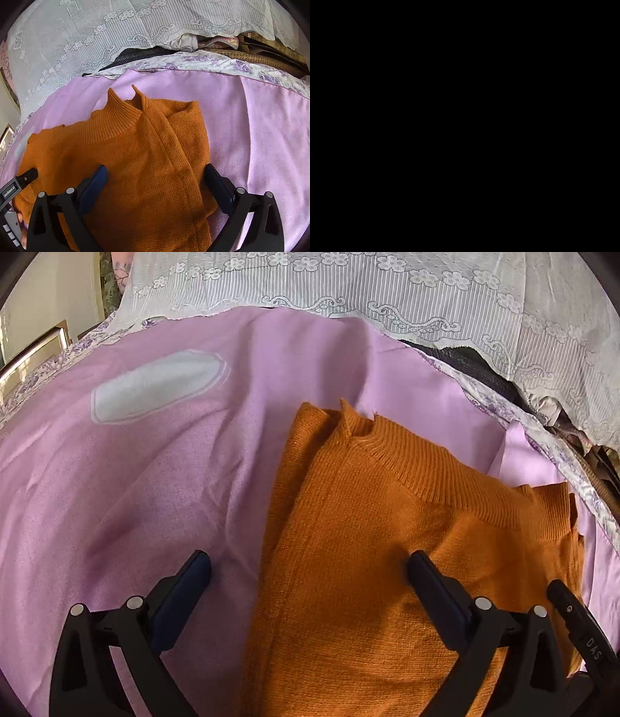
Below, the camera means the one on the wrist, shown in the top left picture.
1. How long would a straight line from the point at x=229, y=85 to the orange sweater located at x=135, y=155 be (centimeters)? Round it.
17 cm
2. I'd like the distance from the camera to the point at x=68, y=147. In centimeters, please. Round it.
13 cm
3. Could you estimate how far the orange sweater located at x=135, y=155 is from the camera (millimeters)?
114 mm
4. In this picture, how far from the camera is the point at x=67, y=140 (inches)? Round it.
6 in
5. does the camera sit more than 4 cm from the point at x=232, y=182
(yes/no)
yes
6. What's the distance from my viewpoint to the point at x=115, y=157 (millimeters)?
117 mm
